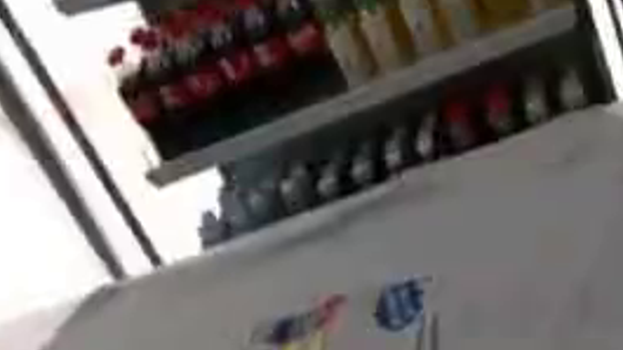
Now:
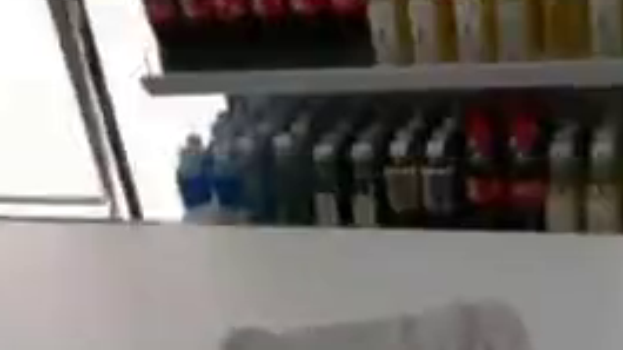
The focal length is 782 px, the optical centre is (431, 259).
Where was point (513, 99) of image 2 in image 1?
[479, 78]
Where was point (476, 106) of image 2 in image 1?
[448, 96]
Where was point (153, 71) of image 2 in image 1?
[154, 165]
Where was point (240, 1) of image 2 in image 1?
[213, 74]
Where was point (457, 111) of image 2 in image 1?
[433, 107]
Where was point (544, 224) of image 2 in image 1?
hidden
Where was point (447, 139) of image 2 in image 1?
[433, 134]
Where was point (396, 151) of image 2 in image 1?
[391, 160]
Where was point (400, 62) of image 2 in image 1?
[369, 77]
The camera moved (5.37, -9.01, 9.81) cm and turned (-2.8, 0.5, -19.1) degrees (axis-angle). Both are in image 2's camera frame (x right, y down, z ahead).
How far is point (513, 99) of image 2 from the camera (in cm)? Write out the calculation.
Match in image 1: (479, 78)
Lens distortion: small
With the camera's turn undone = (479, 78) rotated by (2.8, -0.5, 19.1) degrees = (536, 63)
Parallax in y = 63 − 99 = -36 px
Pixels from centre = 63 − 259 = -196 px
Depth = (focal length × move down − pixels from centre × move ahead) ÷ parallax = (782 × (-9.01) − (-196) × 9.81) ÷ (-36) = (-7045.82 − (-1922.76)) ÷ (-36) = -5123.06 ÷ (-36) = 142.3 cm
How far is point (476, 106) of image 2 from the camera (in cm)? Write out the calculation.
Match in image 1: (448, 96)
Lens distortion: small
With the camera's turn undone = (448, 96) rotated by (2.8, -0.5, 19.1) degrees = (501, 70)
Parallax in y = 70 − 106 = -36 px
Pixels from centre = 70 − 259 = -189 px
Depth = (focal length × move down − pixels from centre × move ahead) ÷ parallax = (782 × (-9.01) − (-189) × 9.81) ÷ (-36) = (-7045.82 − (-1854.09)) ÷ (-36) = -5191.73 ÷ (-36) = 144.2 cm
